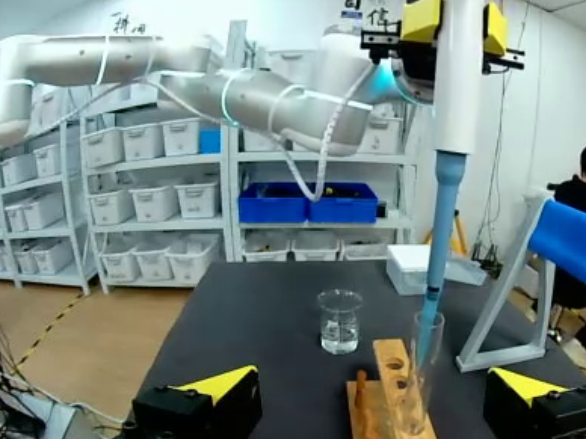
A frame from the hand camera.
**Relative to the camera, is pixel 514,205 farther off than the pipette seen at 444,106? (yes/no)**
Yes.

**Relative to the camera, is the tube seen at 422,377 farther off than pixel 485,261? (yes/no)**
No.

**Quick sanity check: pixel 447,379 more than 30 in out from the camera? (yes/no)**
No.

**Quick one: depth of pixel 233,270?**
76.9 cm.

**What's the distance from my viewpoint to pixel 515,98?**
212.8 cm.

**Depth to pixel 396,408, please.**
24.1 cm.

